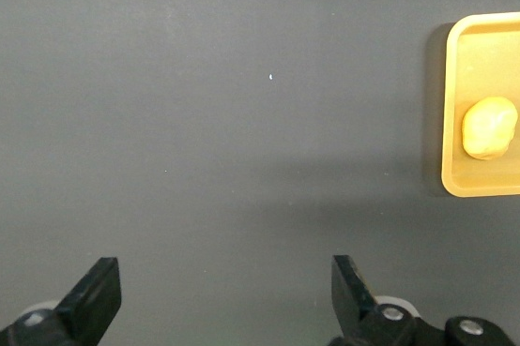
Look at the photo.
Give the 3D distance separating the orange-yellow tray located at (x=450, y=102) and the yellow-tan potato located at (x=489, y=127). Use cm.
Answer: My estimate is 6.1 centimeters.
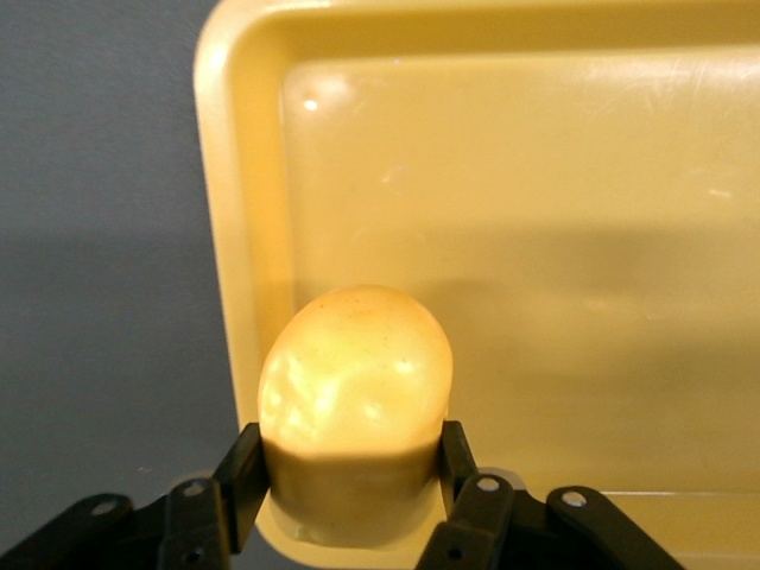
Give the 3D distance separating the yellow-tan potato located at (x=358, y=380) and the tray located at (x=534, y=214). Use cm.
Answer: My estimate is 12.1 centimeters.
